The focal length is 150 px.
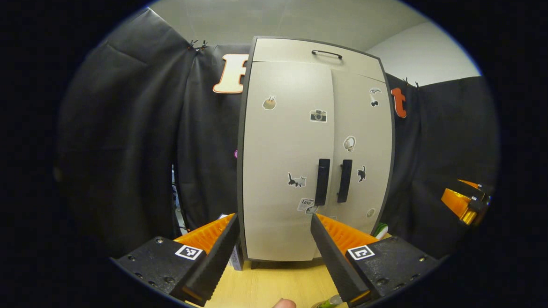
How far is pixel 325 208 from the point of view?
0.394 m

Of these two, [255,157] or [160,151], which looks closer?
[255,157]

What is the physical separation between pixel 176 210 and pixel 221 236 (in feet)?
2.898

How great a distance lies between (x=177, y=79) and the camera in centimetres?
56.3

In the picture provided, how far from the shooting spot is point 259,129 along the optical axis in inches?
15.05

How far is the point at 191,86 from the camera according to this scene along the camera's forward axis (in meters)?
0.673

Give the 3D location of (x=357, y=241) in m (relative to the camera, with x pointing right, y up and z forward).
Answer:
(0.063, -0.076, 0.082)

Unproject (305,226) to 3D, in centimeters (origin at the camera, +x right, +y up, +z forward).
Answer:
(9.5, -25.1, 40.0)

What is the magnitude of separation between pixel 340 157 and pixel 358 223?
28.2cm

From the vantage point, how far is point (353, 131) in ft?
1.265

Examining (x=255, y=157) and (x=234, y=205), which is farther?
(x=234, y=205)

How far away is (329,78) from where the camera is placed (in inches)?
14.78

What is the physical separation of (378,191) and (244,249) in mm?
501

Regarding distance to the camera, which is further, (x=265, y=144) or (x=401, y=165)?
(x=401, y=165)

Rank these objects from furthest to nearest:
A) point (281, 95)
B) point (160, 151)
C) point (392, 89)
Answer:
point (392, 89) > point (160, 151) > point (281, 95)

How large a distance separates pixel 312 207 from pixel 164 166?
663mm

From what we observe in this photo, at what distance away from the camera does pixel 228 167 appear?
75.5cm

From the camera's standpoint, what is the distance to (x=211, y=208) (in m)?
0.762

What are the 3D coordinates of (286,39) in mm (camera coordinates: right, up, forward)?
(43, 464, 381)

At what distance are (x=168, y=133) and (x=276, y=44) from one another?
63.7 centimetres

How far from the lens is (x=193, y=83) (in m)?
0.676

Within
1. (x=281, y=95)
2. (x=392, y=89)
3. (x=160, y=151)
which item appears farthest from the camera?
(x=392, y=89)

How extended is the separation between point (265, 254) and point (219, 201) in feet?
1.501
